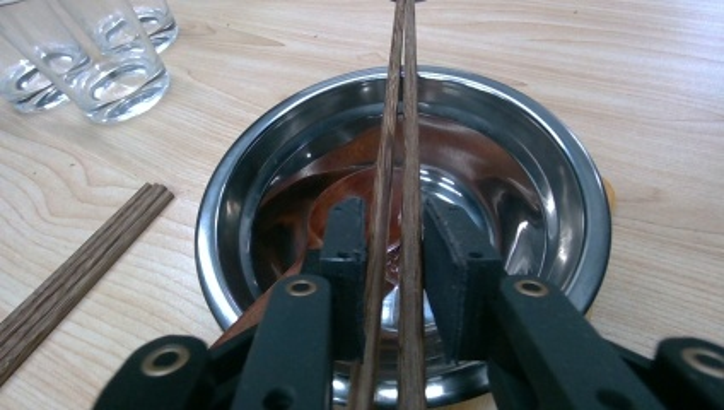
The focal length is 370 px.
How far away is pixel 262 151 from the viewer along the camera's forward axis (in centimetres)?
15.4

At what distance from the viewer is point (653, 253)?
0.152 metres

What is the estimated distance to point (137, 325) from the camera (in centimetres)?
16.5

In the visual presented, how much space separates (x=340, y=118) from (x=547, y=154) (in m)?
0.087

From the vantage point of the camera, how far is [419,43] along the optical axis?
0.260 metres

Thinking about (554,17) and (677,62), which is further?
(554,17)

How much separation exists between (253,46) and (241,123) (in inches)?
3.48

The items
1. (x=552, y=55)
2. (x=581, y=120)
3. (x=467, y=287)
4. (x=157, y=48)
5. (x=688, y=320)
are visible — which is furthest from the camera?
(x=157, y=48)

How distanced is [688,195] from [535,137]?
8.9 centimetres

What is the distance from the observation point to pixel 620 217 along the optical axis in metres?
0.164

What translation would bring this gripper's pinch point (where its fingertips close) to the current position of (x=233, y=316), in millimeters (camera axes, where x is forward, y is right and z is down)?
(-10, -44, 24)

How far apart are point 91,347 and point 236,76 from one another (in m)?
0.190

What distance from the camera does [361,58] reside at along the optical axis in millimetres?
258

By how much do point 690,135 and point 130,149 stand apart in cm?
31.6

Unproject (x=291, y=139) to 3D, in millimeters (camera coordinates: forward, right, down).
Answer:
(162, -30, -29)

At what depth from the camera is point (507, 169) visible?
0.486 feet

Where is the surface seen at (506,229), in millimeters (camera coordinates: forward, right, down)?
(141, 55, 9)

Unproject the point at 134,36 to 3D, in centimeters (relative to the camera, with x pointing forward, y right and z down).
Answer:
(23.5, -14.5, -10.7)

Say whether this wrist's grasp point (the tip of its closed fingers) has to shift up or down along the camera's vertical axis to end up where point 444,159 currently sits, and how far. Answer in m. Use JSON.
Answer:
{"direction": "up", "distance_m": 0.027}

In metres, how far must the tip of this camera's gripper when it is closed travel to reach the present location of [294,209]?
0.065

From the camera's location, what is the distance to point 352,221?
8.9 cm

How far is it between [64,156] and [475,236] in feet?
0.899

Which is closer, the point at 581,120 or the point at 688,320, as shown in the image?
the point at 688,320

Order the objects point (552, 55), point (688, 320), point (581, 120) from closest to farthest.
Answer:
1. point (688, 320)
2. point (581, 120)
3. point (552, 55)

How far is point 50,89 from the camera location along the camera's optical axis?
0.906 feet

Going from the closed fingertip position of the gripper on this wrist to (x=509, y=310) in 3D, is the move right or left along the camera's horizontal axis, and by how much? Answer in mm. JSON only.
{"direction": "right", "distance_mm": 17}

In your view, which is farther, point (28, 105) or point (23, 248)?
point (28, 105)
